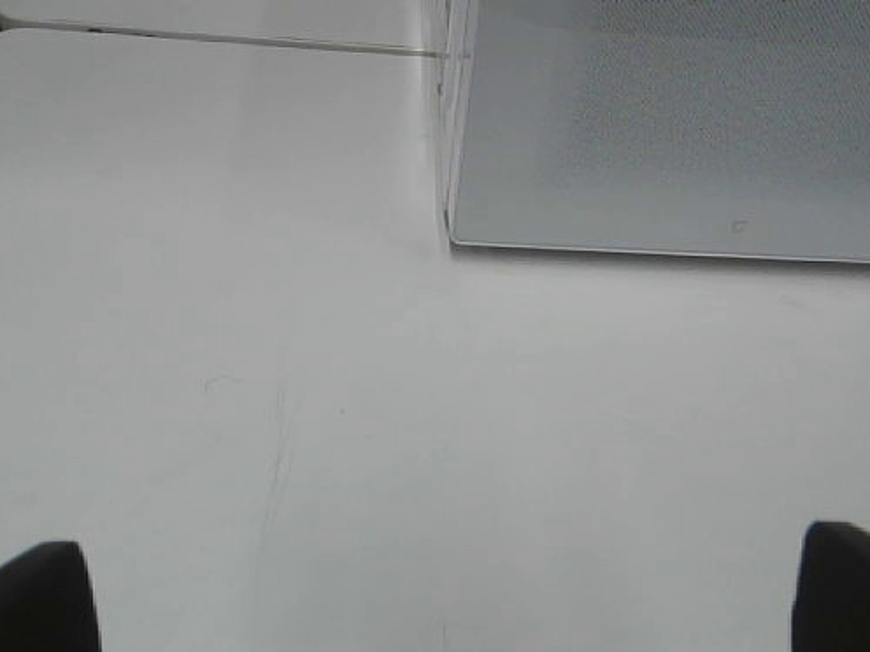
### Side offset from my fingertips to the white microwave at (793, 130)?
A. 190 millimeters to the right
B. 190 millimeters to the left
A.

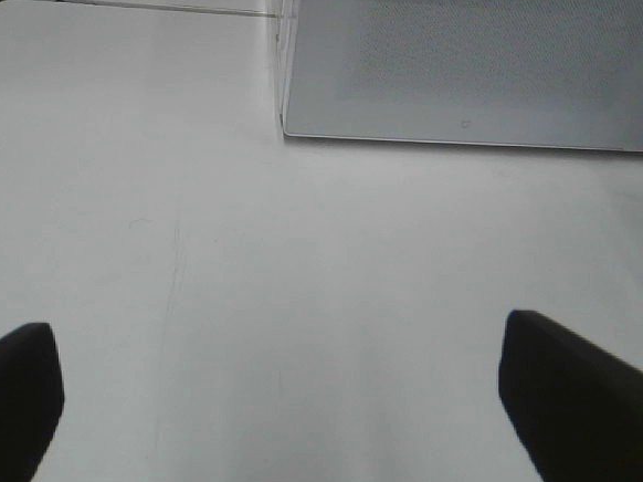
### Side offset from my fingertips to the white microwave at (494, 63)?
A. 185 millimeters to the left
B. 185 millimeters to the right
B.

